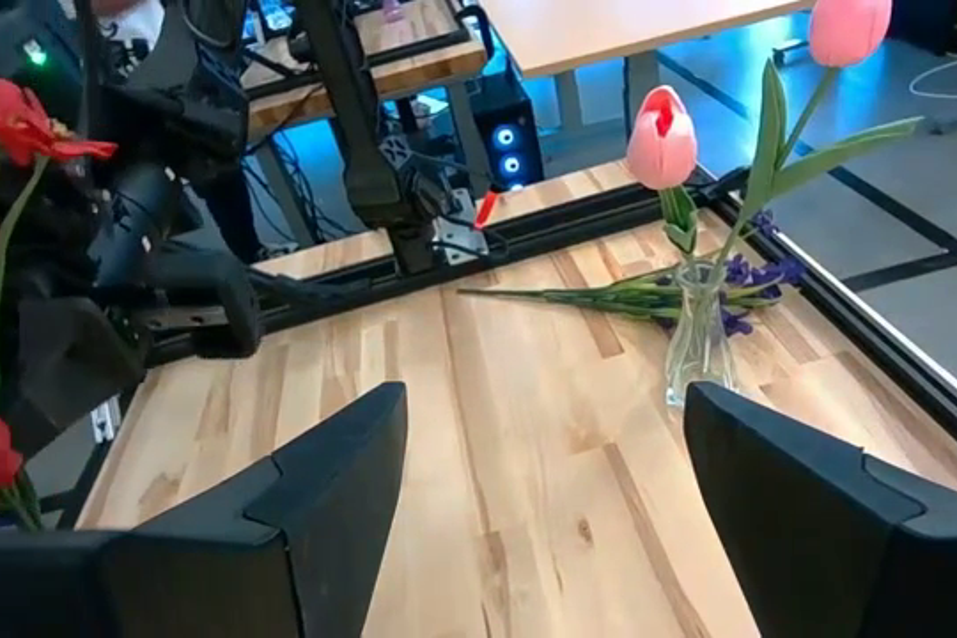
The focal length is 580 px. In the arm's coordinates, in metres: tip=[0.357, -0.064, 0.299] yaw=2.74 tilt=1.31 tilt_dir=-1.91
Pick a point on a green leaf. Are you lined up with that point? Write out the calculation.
Green leaf: pixel (817, 162)
Spot straight below the gripper: below the picture
Offset right in the picture ~ 0.148 m
Offset up in the picture ~ 0.226 m
Picture right, in the arm's axes = (cos(yaw), sin(yaw)) = (cos(2.74), sin(2.74)) = (-0.920, 0.391)
Picture up, in the arm's axes = (-sin(yaw), cos(yaw)) = (-0.391, -0.920)
Move = offset right * picture right + offset up * picture up = 0.148 * (-0.920, 0.391) + 0.226 * (-0.391, -0.920) = (-0.225, -0.150) m
New position = tip + move = (0.357, -0.064) + (-0.225, -0.150) = (0.132, -0.214) m
Length of the move = sqrt((-0.225)**2 + (-0.150)**2) = 0.270 m
Lined up (within 0.02 m)? 0.270 >= 0.02, so no
